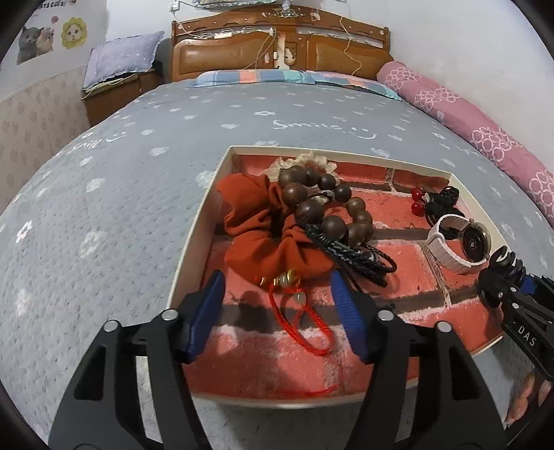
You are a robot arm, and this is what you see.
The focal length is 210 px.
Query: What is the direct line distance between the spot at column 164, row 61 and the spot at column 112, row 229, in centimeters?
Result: ~174 centimeters
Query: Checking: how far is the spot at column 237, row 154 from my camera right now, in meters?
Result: Roughly 0.24 meters from the viewpoint.
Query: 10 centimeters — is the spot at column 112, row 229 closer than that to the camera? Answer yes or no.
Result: no
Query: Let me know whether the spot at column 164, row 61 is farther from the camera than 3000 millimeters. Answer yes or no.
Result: no
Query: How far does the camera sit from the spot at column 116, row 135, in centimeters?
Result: About 40 centimeters.
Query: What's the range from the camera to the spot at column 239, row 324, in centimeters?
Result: Depth: 12 centimeters.
